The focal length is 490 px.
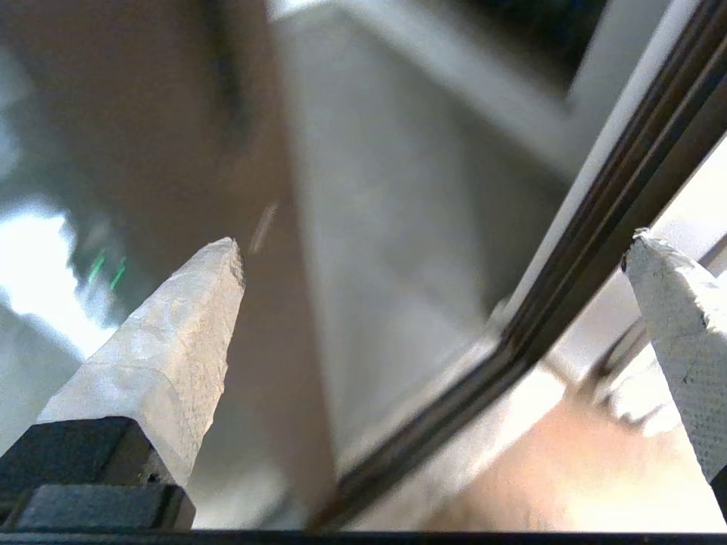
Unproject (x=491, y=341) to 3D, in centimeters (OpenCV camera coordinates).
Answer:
(35.7, 18.9, 134.6)

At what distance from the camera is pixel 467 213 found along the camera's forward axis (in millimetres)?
1598

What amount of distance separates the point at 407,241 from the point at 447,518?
0.79 meters

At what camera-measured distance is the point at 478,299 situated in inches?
56.48

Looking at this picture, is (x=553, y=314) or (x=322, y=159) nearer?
(x=553, y=314)

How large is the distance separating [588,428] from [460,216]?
73.9cm

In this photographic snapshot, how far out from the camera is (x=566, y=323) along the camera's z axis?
3.253 ft

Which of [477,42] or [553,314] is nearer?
[553,314]

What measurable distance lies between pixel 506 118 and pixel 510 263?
52.1cm

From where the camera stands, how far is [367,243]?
4.983 ft

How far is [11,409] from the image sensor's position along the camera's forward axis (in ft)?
4.14

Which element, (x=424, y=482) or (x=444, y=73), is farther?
(x=444, y=73)

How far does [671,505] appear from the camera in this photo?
3.714ft

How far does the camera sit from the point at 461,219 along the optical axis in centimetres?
158.6

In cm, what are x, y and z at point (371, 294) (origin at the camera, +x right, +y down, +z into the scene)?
(2.5, 6.4, 142.8)

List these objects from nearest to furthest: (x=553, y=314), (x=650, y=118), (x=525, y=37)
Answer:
1. (x=650, y=118)
2. (x=553, y=314)
3. (x=525, y=37)

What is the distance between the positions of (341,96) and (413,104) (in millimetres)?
269

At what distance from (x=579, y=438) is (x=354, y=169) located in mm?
1062

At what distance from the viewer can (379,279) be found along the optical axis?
1.46 m

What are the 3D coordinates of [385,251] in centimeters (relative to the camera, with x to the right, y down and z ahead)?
(7.0, -6.4, 150.5)

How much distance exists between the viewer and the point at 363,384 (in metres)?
1.29

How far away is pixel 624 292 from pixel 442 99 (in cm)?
127.2

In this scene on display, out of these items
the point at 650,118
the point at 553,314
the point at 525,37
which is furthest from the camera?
the point at 525,37
